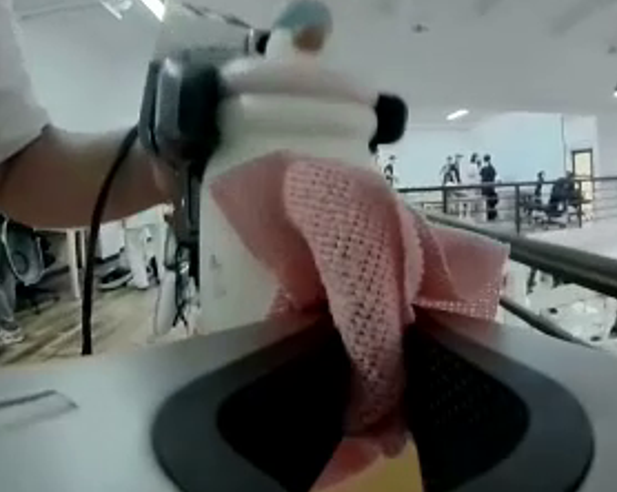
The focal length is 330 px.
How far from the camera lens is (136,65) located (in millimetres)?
4375

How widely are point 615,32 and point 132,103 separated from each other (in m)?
7.590

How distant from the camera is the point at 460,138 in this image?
4.990 meters

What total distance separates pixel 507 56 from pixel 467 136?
59.87 inches

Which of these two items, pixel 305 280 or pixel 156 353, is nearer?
pixel 156 353

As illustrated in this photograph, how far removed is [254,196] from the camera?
110mm

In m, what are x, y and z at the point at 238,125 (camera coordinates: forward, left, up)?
(0.111, 0.025, 0.040)

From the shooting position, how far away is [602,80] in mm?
3679

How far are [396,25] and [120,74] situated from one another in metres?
4.098

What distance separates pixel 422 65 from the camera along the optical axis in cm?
414.3

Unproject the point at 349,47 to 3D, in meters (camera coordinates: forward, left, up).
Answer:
(4.165, -0.496, 2.789)

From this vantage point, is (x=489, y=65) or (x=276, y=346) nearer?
(x=276, y=346)

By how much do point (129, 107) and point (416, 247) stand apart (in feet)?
18.517

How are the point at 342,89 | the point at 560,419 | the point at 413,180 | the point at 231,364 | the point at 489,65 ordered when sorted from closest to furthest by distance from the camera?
the point at 560,419 < the point at 231,364 < the point at 342,89 < the point at 489,65 < the point at 413,180

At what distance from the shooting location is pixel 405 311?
10.1 centimetres

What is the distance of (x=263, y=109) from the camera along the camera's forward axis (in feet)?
0.350

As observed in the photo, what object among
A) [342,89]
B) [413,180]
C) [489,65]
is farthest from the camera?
[413,180]

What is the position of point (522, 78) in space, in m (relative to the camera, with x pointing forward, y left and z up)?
(3.985, -3.268, 2.461)

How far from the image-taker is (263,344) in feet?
0.300

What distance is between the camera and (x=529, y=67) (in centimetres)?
386.8

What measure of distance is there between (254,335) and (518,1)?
5.092 metres

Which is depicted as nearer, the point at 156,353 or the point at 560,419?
the point at 560,419

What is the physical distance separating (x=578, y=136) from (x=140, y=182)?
656.4 centimetres
